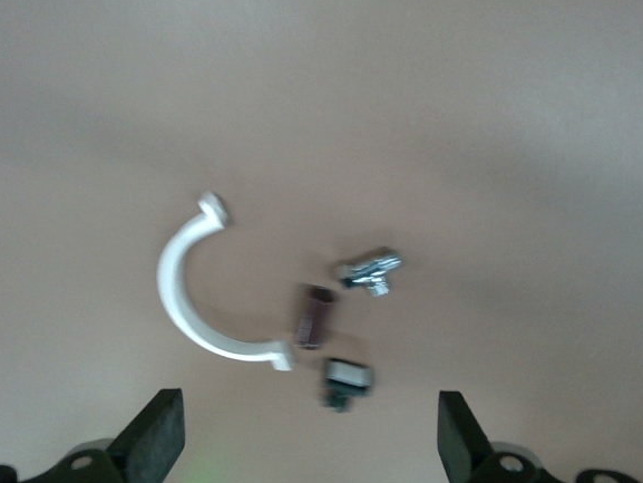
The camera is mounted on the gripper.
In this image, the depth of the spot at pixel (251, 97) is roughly 0.378 m.
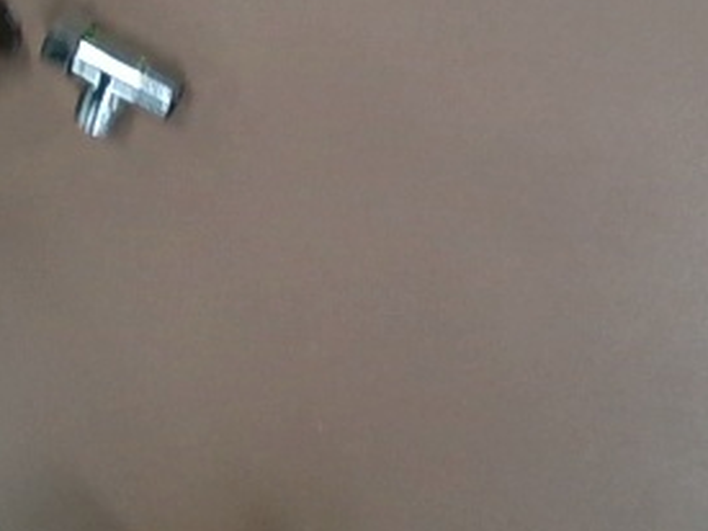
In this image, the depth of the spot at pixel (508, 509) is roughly 0.474 m.
